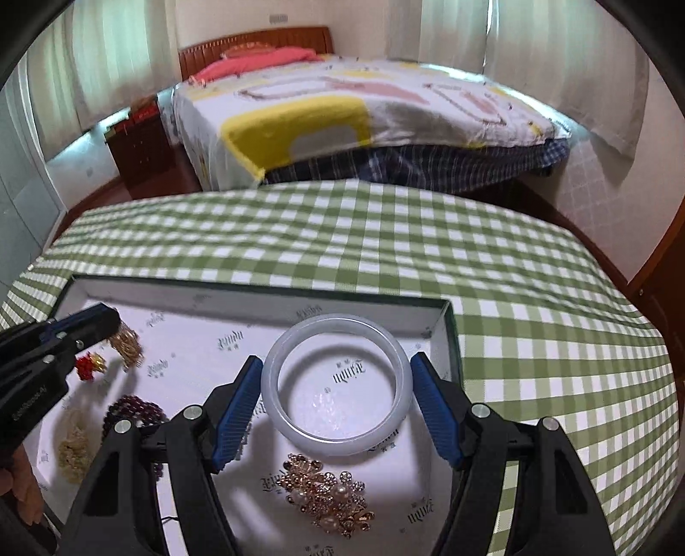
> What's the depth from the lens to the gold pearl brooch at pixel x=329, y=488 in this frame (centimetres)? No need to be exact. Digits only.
9
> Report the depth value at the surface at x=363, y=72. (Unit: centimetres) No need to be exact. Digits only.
61
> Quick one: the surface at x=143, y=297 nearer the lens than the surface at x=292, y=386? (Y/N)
N
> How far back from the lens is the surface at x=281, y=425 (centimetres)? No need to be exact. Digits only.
10
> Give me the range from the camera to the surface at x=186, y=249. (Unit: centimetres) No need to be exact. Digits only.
20
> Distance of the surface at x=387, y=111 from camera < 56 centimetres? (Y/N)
Y
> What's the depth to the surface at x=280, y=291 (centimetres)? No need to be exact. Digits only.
14
